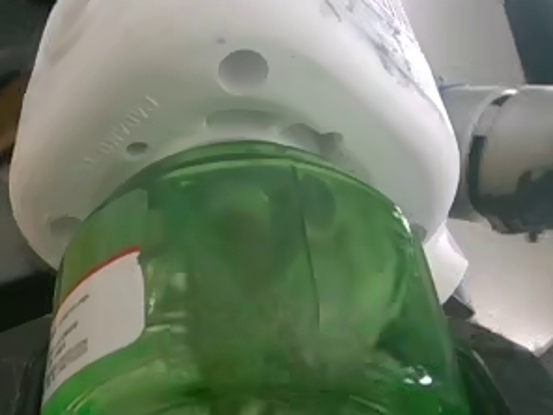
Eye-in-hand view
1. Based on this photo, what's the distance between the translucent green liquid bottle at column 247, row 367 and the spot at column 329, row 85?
About 1.4 inches
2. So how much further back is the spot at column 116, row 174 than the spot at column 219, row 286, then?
About 0.9 inches
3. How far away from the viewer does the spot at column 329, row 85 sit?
About 3.3 inches
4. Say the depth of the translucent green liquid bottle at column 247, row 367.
About 2.4 inches
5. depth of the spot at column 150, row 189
About 3.0 inches
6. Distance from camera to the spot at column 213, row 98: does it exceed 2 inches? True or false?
True
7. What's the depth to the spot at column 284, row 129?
About 3.4 inches
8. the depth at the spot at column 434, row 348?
About 2.8 inches
